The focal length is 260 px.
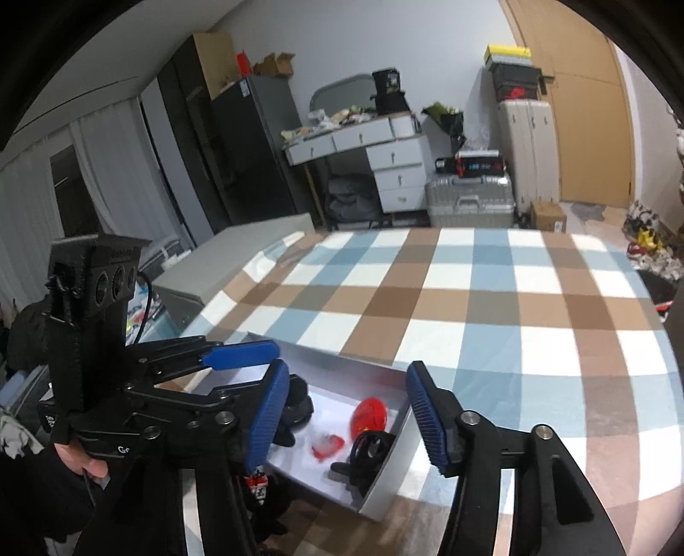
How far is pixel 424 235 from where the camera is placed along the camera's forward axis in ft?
1.569

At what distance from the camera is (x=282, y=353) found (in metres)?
0.244

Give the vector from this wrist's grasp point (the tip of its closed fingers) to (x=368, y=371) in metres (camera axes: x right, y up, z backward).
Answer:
(0.013, -0.018, -0.060)

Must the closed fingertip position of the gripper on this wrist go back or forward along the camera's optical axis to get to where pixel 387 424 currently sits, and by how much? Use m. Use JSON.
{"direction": "forward", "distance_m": 0.072}

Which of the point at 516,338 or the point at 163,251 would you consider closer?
the point at 516,338

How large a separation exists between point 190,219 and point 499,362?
3.359m

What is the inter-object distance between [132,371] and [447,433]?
180mm

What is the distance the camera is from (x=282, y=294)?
17.25 inches

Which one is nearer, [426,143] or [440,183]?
[440,183]

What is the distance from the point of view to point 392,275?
39.1cm

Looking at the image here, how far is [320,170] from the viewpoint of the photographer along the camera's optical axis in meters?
2.014

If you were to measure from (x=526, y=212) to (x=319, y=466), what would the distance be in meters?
1.604

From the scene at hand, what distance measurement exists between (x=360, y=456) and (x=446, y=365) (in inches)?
5.11

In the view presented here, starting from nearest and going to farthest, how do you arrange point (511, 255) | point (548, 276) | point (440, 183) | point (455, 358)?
point (455, 358)
point (548, 276)
point (511, 255)
point (440, 183)

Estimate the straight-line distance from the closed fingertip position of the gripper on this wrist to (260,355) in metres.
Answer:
0.091

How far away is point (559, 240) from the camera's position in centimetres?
33.8

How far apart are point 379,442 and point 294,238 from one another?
1.727ft

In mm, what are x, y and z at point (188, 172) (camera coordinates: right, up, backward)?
(-1746, 1361, -2247)

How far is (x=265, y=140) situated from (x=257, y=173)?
0.317 m

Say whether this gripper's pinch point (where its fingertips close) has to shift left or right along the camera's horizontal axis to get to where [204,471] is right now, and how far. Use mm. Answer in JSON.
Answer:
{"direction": "left", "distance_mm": 39}

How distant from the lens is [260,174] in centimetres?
187.8

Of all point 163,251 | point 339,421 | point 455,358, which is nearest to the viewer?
point 339,421

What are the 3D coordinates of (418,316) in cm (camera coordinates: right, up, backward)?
(8.2, -2.3, -30.2)

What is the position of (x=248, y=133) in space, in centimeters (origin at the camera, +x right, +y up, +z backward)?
(-78.2, 127.5, -165.6)

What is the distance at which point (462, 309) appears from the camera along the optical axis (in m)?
0.290

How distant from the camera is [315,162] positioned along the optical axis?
1949 millimetres

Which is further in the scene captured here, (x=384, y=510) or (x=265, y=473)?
(x=265, y=473)
